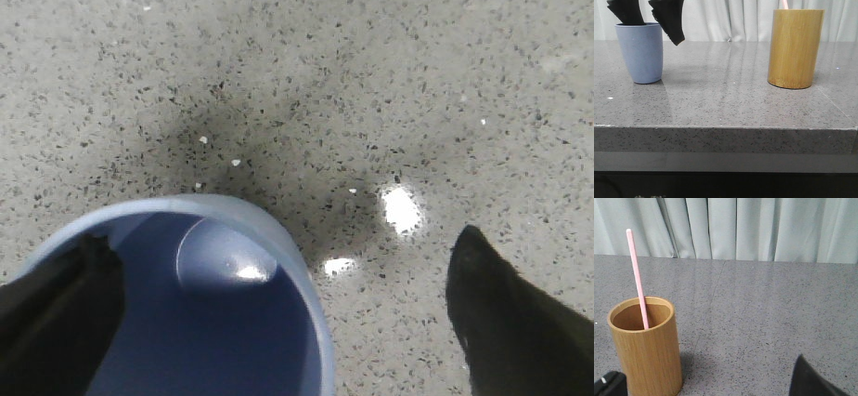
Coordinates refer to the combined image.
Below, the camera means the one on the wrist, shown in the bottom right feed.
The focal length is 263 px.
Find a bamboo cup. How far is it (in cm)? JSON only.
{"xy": [647, 351], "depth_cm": 31.3}
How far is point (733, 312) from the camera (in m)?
0.553
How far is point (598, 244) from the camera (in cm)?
84.5
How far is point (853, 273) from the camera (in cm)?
66.4
